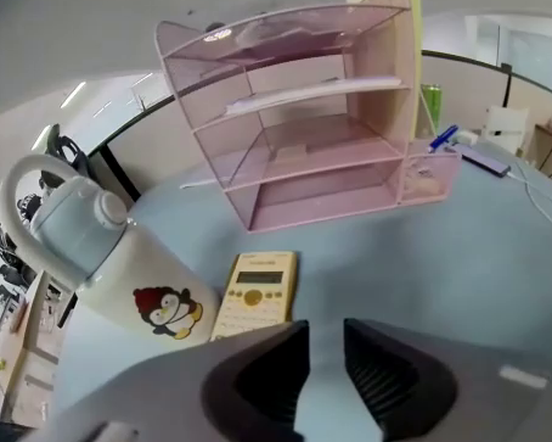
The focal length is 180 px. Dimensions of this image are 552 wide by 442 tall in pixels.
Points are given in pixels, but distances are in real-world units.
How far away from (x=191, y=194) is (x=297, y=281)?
40.7 cm

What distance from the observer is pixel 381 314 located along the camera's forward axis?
0.455ft

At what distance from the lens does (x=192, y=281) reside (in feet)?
0.571

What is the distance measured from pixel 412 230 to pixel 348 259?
97 millimetres

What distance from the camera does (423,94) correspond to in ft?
0.979

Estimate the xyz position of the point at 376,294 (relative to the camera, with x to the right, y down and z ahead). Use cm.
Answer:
(9.8, 7.4, 15.5)

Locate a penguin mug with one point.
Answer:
(108, 251)

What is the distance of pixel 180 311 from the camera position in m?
0.150

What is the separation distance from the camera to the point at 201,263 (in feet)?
0.900

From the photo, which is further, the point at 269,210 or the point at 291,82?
the point at 291,82

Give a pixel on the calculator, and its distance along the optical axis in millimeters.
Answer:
(255, 294), 188 millimeters

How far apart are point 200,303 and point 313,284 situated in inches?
4.64

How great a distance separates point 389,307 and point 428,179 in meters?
0.183

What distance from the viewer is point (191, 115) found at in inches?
7.00

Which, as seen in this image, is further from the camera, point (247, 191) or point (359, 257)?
point (247, 191)

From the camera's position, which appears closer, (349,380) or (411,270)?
(349,380)

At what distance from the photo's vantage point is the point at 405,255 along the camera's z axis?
17.1 centimetres

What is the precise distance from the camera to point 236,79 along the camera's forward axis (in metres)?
0.322

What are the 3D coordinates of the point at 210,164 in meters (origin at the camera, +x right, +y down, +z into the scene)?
(-0.076, -0.064, 0.209)
